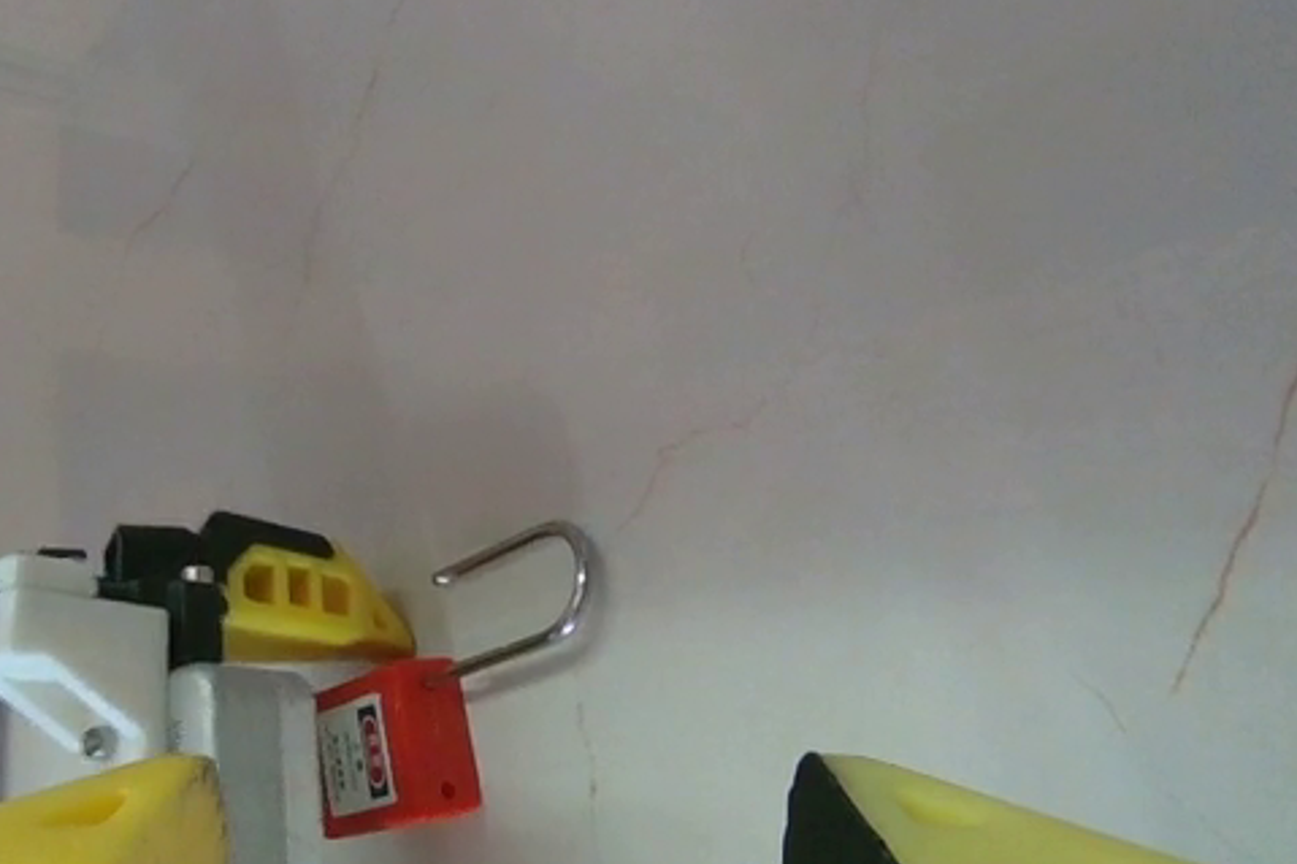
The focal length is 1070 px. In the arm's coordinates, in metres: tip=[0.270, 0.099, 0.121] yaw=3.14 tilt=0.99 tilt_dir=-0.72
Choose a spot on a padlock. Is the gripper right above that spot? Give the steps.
Padlock: at (396, 727)
Where the gripper would land: (1041, 697)
Offset right in the picture ~ -0.143 m
Offset up in the picture ~ -0.019 m
Picture right, in the arm's axes = (cos(yaw), sin(yaw)) = (cos(3.14), sin(3.14)) = (-1.000, 0.002)
Picture up, in the arm's axes = (-sin(yaw), cos(yaw)) = (-0.002, -1.000)
Move = offset right * picture right + offset up * picture up = -0.143 * (-1.000, 0.002) + (-0.019) * (-0.002, -1.000) = (0.143, 0.019) m
Target = tip + move = (0.270, 0.099) + (0.143, 0.019) = (0.413, 0.118) m
Length of the move = sqrt(0.143**2 + 0.019**2) = 0.144 m
Lined up (within 0.02 m)? 0.144 >= 0.02, so no
